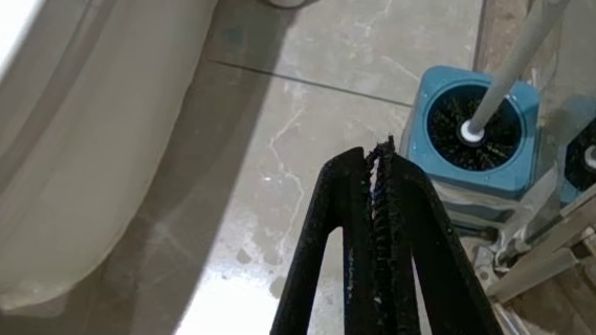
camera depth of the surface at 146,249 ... 68 cm
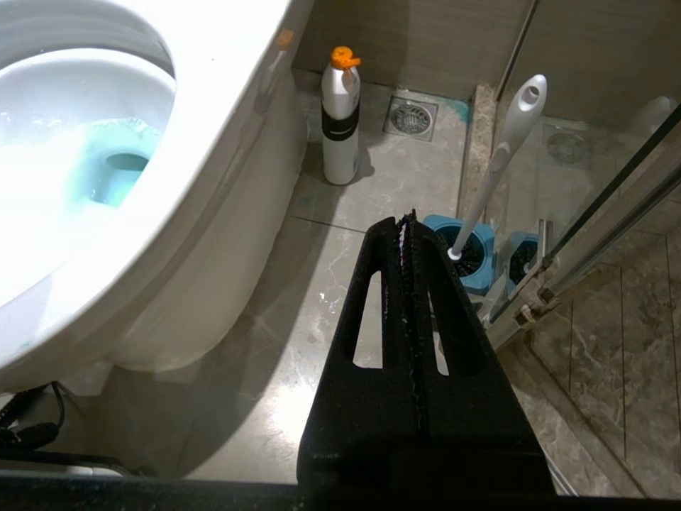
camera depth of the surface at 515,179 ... 81 cm
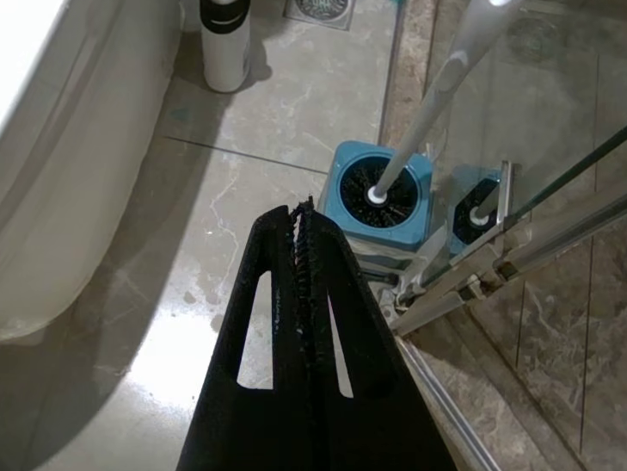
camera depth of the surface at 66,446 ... 59 cm
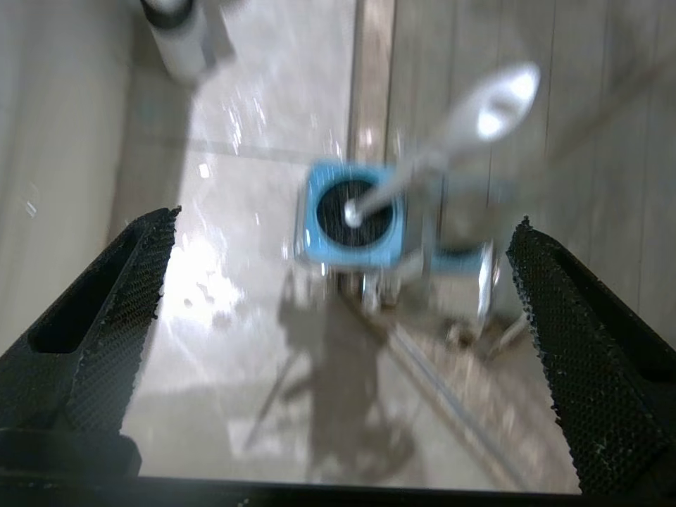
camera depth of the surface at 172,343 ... 58 cm
